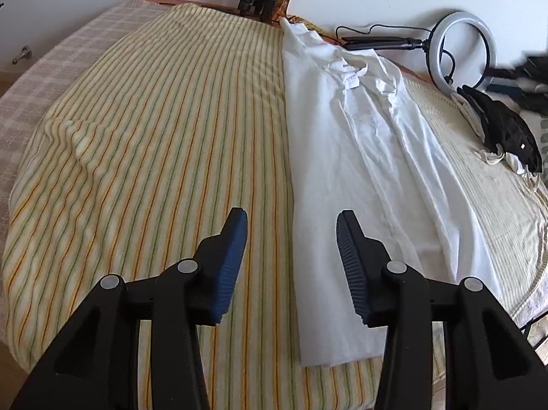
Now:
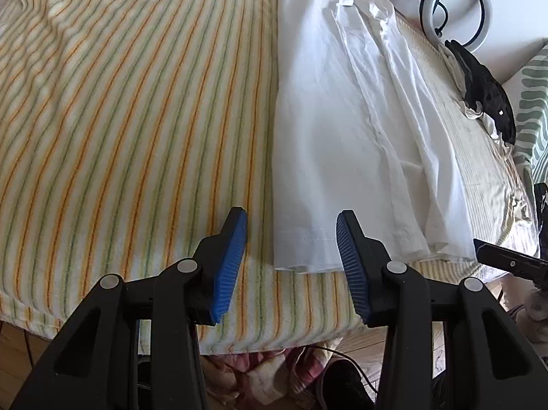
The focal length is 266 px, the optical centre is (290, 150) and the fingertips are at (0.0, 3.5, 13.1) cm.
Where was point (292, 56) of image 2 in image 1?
[304, 169]
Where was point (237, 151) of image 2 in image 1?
[263, 274]
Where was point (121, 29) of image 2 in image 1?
[145, 167]
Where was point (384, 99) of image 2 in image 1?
[398, 185]
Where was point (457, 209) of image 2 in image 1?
[481, 273]
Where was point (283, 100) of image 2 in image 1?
[298, 220]
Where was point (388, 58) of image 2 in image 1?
[400, 136]
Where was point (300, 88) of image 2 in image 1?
[314, 205]
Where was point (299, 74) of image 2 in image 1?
[311, 188]
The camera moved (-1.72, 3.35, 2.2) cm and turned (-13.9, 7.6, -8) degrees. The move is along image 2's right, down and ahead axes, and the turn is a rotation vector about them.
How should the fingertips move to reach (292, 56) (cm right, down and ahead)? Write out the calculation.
Same point in image 1: (304, 169)
Lens distortion: too large to triangulate
Depth by eye ≈ 18.6 cm
Right of the camera ≈ 0.1 cm
Down from the camera ≈ -6.8 cm
Offset = (right, down, depth) - fingertips = (0.1, -6.8, 18.6) - (0.0, 3.5, 13.1) = (0.1, -10.3, 5.5) cm
Would the fingertips close on that exact spot? no
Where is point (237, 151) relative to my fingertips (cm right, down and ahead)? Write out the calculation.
Same point in image 1: (263, 274)
Lens distortion: too large to triangulate
Depth by eye ≈ 13.6 cm
Right of the camera = (x - centre x) · depth / focal length = (237 - 290) · 13.6 / 266 = -2.7 cm
Down from the camera = (y - centre y) · depth / focal length = (151 - 150) · 13.6 / 266 = 0.1 cm
Offset = (right, down, depth) - fingertips = (-2.7, 0.1, 13.6) - (0.0, 3.5, 13.1) = (-2.7, -3.4, 0.5) cm
Would the fingertips close on that exact spot? no
